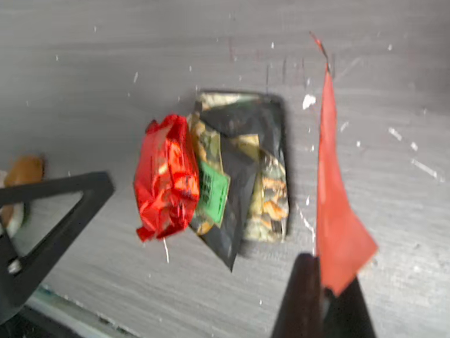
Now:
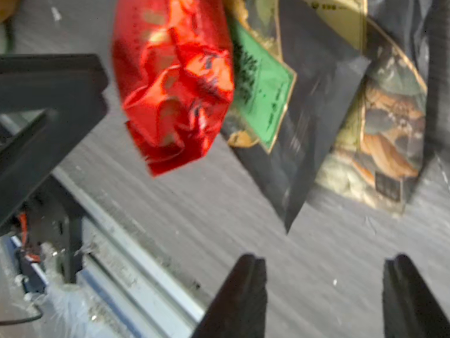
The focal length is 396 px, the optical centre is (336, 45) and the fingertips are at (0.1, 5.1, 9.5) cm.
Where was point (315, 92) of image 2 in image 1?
[238, 184]
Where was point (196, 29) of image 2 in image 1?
[181, 164]
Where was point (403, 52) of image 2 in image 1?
[275, 158]
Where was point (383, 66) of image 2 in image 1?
[267, 166]
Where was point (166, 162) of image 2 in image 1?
[164, 233]
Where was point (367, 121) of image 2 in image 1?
[264, 195]
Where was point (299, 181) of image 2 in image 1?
[235, 238]
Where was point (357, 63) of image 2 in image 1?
[254, 165]
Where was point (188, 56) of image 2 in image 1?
[176, 178]
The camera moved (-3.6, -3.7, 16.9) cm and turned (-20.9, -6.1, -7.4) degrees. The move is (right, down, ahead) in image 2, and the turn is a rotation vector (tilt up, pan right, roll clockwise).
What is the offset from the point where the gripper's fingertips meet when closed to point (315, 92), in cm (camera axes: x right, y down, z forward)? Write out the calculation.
Match in image 1: (238, 184)
Lens distortion: small, but non-square pixels can throw off triangulation
Estimated depth ≈ 12.6 cm
Right of the camera = (x - centre x) * depth / focal length = (315 - 336) * 12.6 / 396 = -0.7 cm
Down from the camera = (y - centre y) * depth / focal length = (92 - 45) * 12.6 / 396 = 1.5 cm
Offset = (right, down, depth) - fingertips = (-0.7, 1.5, 12.6) - (0.1, 5.1, 9.5) = (-0.8, -3.6, 3.1) cm
Between the fingers? no
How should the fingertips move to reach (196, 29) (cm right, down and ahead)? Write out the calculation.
Match in image 1: (181, 164)
Lens distortion: small
Corrected for the turn = (181, 164) rotated by (20.9, 6.1, 7.4) degrees = (228, -2)
Parallax in x = 228 - 196 = 32 px
Pixels from centre = 228 - 336 = -108 px
Depth = (focal length * move right - pixels from centre * move ahead) / parallax = (396 * (-3.6) - (-108) * 16.9) / 32 = (-1425.6 - (-1825.2)) / 32 = 399.6 / 32 = 12.5 cm
Right of the camera = (x - centre x) * depth / focal length = (196 - 336) * 12.5 / 396 = -4.4 cm
Down from the camera = (y - centre y) * depth / focal length = (29 - 45) * 12.5 / 396 = -0.5 cm
Offset = (right, down, depth) - fingertips = (-4.4, -0.5, 12.5) - (0.1, 5.1, 9.5) = (-4.5, -5.6, 3.0) cm
Between the fingers? no
